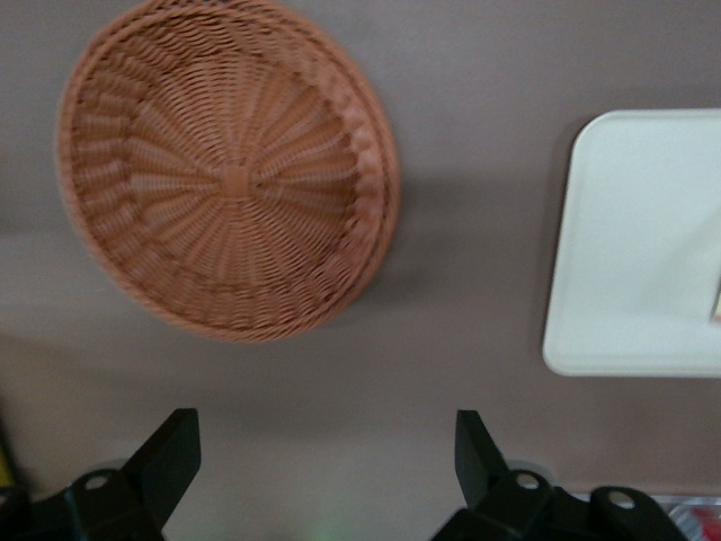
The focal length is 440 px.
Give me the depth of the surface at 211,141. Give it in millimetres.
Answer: 399
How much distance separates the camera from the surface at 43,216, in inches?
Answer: 17.4
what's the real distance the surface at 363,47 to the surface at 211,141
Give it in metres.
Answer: 0.159
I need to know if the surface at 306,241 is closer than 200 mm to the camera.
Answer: No
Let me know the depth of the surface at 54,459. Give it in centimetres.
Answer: 56.4
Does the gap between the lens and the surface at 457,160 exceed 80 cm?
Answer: No
